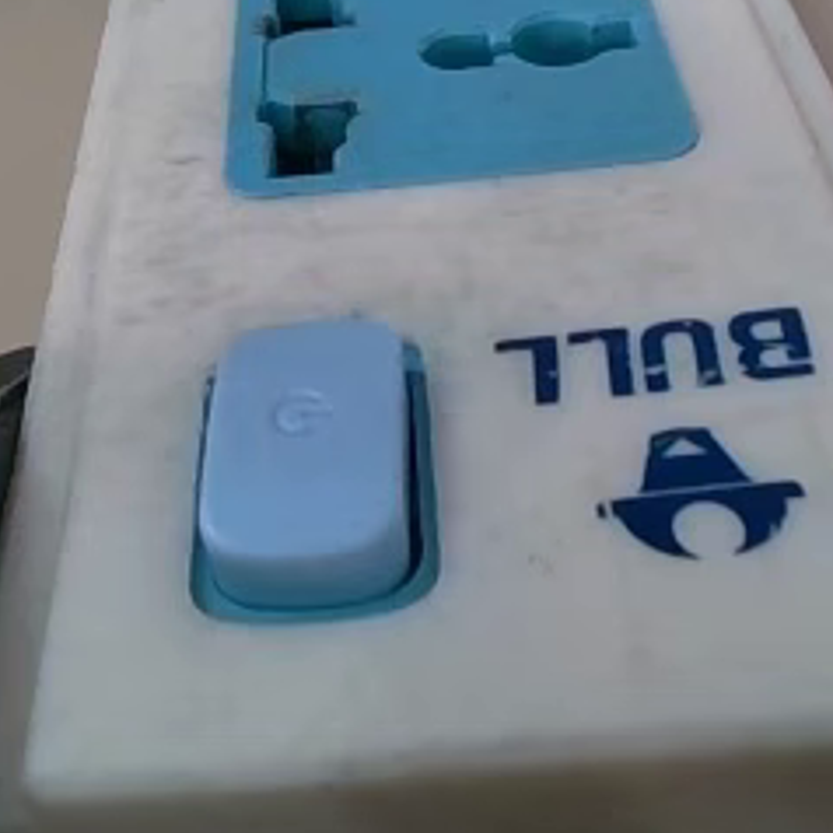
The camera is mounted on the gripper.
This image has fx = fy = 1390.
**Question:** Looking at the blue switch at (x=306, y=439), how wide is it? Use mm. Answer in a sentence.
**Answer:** The span of the blue switch at (x=306, y=439) from edge to edge is 10 millimetres.

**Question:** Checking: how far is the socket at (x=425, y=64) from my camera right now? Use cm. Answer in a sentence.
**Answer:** The socket at (x=425, y=64) appears at a camera distance of 10.2 centimetres.

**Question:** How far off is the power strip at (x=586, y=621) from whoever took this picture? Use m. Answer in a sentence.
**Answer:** The camera is separated from the power strip at (x=586, y=621) by 0.066 metres.

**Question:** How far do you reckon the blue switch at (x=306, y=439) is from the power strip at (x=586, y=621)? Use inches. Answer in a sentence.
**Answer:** Measured in 3D, the distance from the blue switch at (x=306, y=439) to the power strip at (x=586, y=621) is 0.6 inches.

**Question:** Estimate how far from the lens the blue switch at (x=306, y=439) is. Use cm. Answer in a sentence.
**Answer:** The estimated depth of the blue switch at (x=306, y=439) from the camera is 7.0 centimetres.

